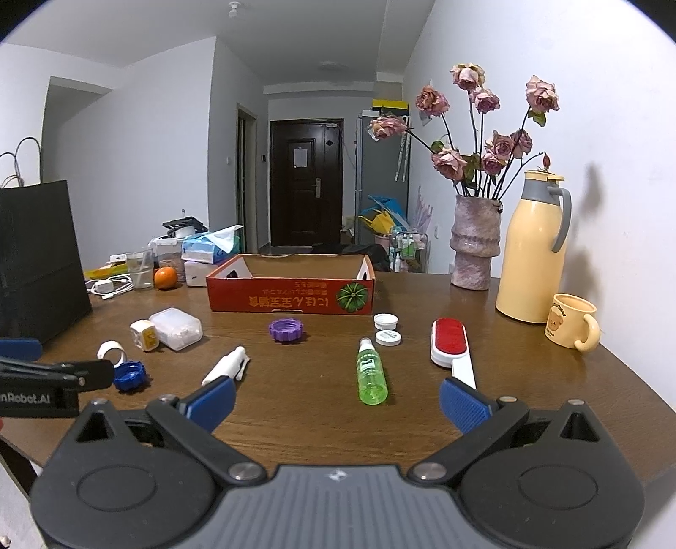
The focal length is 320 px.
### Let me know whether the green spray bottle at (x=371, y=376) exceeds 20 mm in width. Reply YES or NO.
YES

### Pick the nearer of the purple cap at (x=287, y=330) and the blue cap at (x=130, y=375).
The blue cap

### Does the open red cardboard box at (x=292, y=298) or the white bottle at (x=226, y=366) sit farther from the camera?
The open red cardboard box

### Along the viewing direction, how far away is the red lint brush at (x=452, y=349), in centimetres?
42.2 cm

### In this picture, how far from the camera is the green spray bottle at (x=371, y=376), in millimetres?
356 mm

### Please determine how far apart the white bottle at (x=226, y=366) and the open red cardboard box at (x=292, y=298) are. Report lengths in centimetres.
24.0 cm

